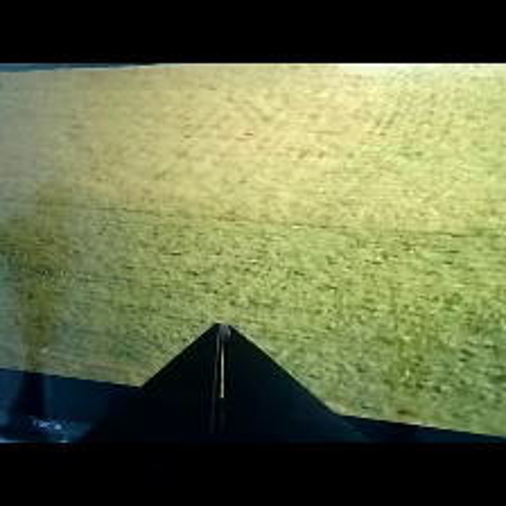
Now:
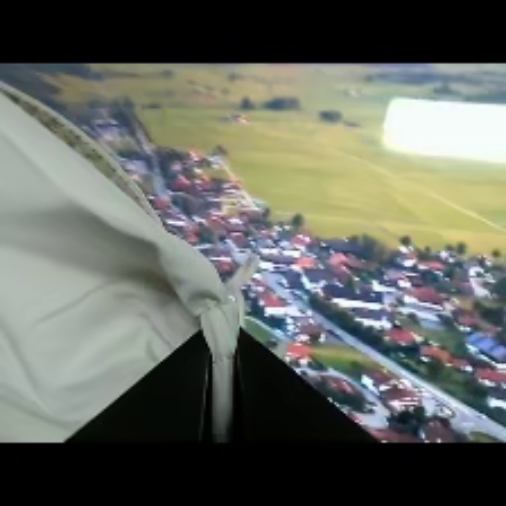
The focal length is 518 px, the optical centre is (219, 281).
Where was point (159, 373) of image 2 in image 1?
on the gripper
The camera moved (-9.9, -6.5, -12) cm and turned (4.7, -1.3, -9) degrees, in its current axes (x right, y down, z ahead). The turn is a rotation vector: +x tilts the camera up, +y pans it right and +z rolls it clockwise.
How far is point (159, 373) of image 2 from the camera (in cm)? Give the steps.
In image 1: it moves with the camera, so can't triangulate
Depth ≈ 13.4 cm
